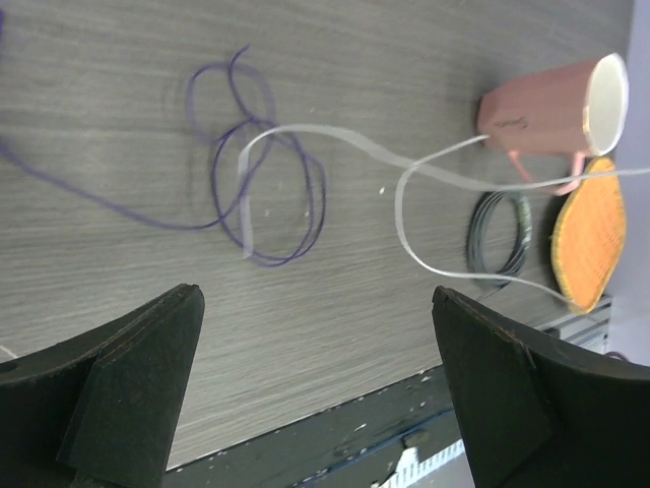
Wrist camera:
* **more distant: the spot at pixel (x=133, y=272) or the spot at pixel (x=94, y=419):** The spot at pixel (x=133, y=272).
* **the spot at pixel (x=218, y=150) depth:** 26.2 cm.
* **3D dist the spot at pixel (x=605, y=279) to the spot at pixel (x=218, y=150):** 63.0 cm.
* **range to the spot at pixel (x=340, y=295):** 34.0 cm.
